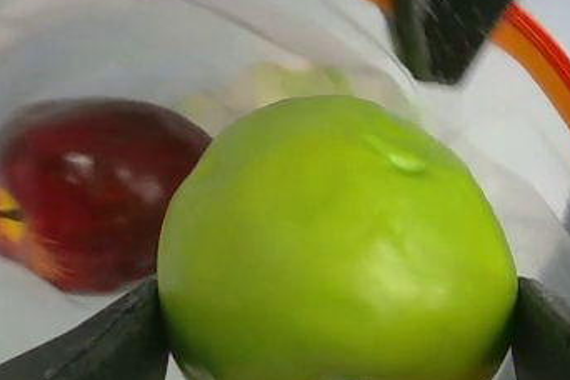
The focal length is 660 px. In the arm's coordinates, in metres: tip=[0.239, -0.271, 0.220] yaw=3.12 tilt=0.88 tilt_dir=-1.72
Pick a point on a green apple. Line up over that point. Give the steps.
Green apple: pixel (335, 234)
Going straight down, the gripper lands at: (343, 285)
Error right in the picture ~ -0.005 m
Error up in the picture ~ 0.014 m
Picture right, in the arm's axes = (cos(yaw), sin(yaw)) = (cos(3.12), sin(3.12)) = (-1.000, 0.022)
Picture up, in the arm's axes = (-sin(yaw), cos(yaw)) = (-0.022, -1.000)
Move = error right * picture right + error up * picture up = -0.005 * (-1.000, 0.022) + 0.014 * (-0.022, -1.000) = (0.005, -0.014) m
Goal = tip + move = (0.239, -0.271) + (0.005, -0.014) = (0.244, -0.285) m
Length of the move = sqrt(0.005**2 + (-0.014)**2) = 0.015 m
Lined up before the move (within 0.02 m)? 0.015 < 0.02, so yes
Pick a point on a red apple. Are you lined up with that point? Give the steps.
Red apple: pixel (79, 190)
Going straight down, the gripper lands at: (343, 285)
Error right in the picture ~ -0.076 m
Error up in the picture ~ 0.023 m
Picture right, in the arm's axes = (cos(yaw), sin(yaw)) = (cos(3.12), sin(3.12)) = (-1.000, 0.022)
Picture up, in the arm's axes = (-sin(yaw), cos(yaw)) = (-0.022, -1.000)
Move = error right * picture right + error up * picture up = -0.076 * (-1.000, 0.022) + 0.023 * (-0.022, -1.000) = (0.075, -0.025) m
Goal = tip + move = (0.239, -0.271) + (0.075, -0.025) = (0.314, -0.296) m
Length of the move = sqrt(0.075**2 + (-0.025)**2) = 0.079 m
Lined up (within 0.02 m)? 0.079 >= 0.02, so no
